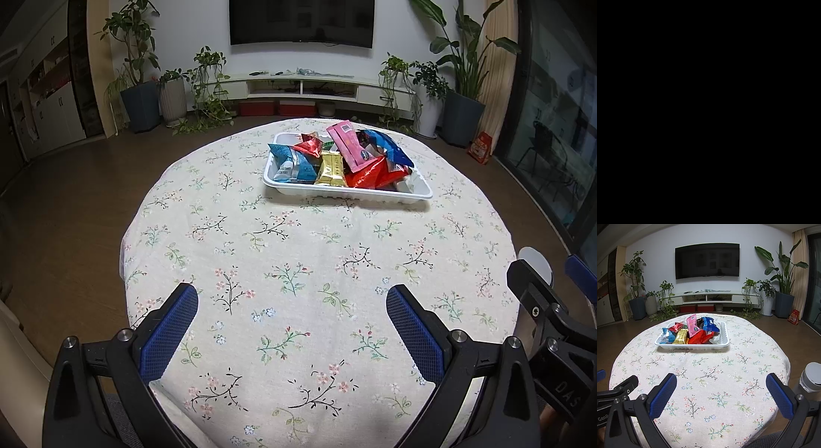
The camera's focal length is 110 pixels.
direct distance the pink pouch located at (692, 325)–the white plastic tray located at (692, 346) (centimeters) ... 10.3
the gold bar located at (680, 336)–the spot at pixel (705, 333) distance (centimeters) ... 9.3
the spot at pixel (775, 363) distance from lens (centimeters) ... 26.5
